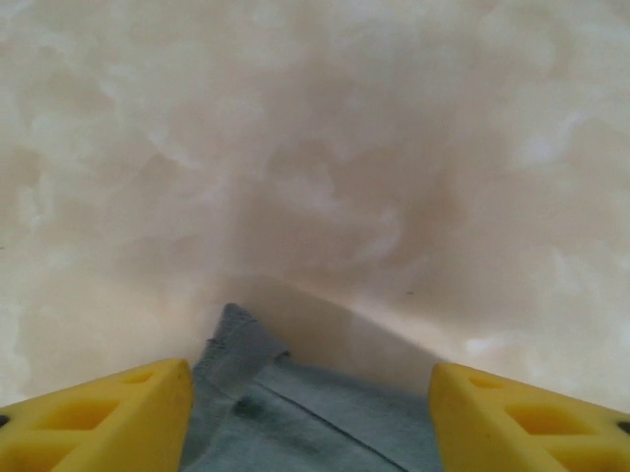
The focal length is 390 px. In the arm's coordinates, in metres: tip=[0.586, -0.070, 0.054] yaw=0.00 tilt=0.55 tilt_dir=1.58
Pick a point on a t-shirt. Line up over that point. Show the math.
T-shirt: at (252, 398)
Where the gripper would land: (311, 354)
Gap right in the picture ≈ -0.018 m
Gap up in the picture ≈ -0.012 m
Picture right, in the arm's axes = (cos(yaw), sin(yaw)) = (cos(0.00), sin(0.00)) = (1.000, 0.000)
Picture up, in the arm's axes = (-sin(yaw), cos(yaw)) = (0.000, 1.000)
Move = gap right · picture right + gap up · picture up = -0.018 · (1.000, 0.000) + (-0.012) · (0.000, 1.000) = (-0.018, -0.012) m
Target = tip + move = (0.586, -0.070) + (-0.018, -0.012) = (0.568, -0.082) m
Distance to move = √((-0.018)² + (-0.012)²) = 0.022 m
Lined up before moving (within 0.02 m)? 0.022 ≥ 0.02, so no
